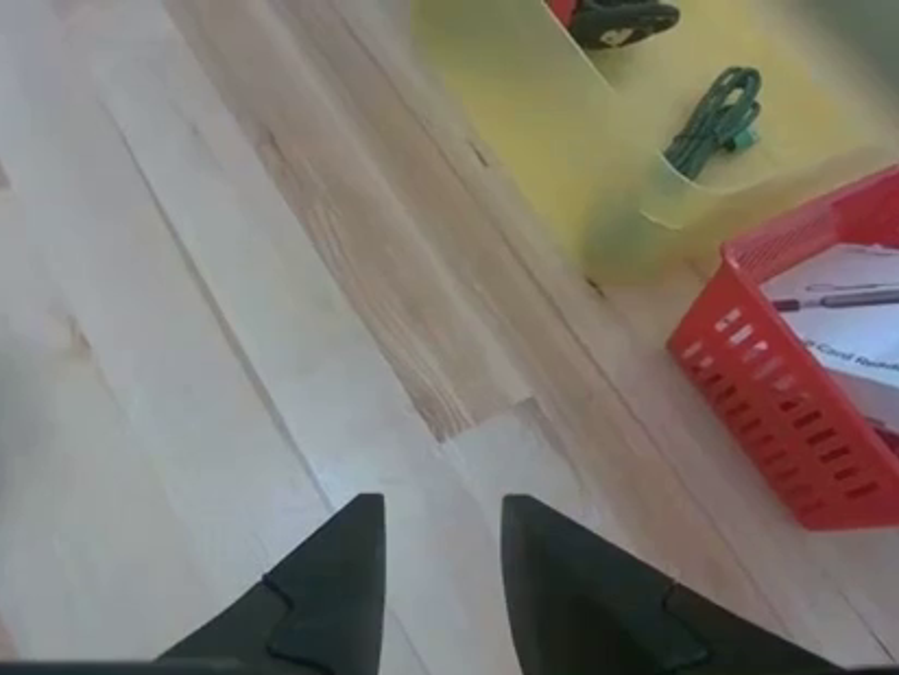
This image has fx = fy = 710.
Quick one: lateral offset from the jaws to the yellow bin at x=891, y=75? -> Laterally, the yellow bin lies away from the gripper tips by 273 millimeters right.
What is the up/down distance the TCP must travel in the tool frame to align with the yellow bin? -> The up/down offset of the yellow bin from the tool axis, in the gripper's own frame, is 86 millimeters up.
How much approach distance remains between the fingertips and the yellow bin? -> In the gripper's forward direction, the gap from the tips to the yellow bin measures 332 millimeters.
